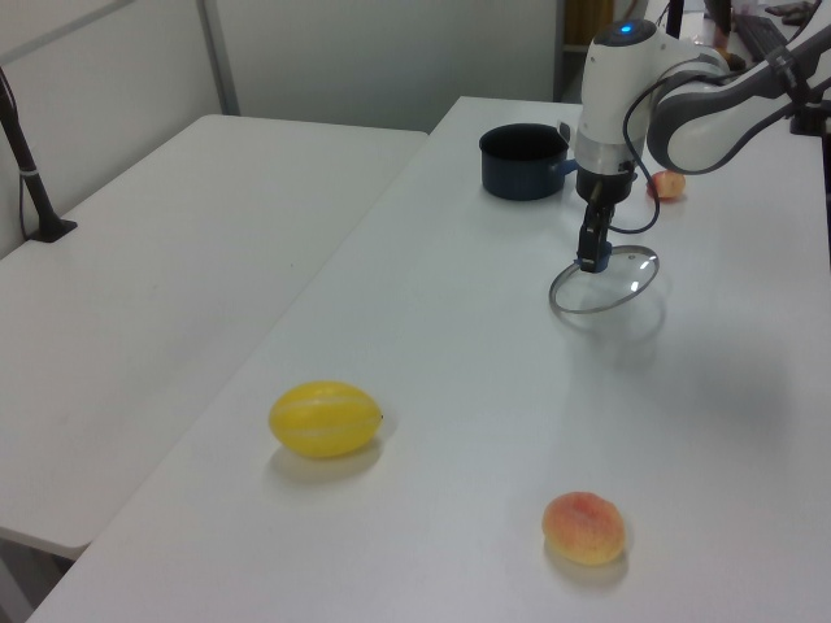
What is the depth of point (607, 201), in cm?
106.9
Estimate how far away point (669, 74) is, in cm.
93.8
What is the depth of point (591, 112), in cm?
98.6
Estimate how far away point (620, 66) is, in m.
0.93
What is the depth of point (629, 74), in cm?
93.0
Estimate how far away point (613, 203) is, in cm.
107.2
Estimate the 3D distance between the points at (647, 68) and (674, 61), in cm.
3.5
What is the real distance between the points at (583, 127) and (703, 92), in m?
0.17
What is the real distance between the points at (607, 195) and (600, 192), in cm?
0.9
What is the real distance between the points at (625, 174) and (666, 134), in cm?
16.0
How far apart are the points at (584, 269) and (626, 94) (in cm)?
28.9
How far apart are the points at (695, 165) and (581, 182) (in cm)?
19.9
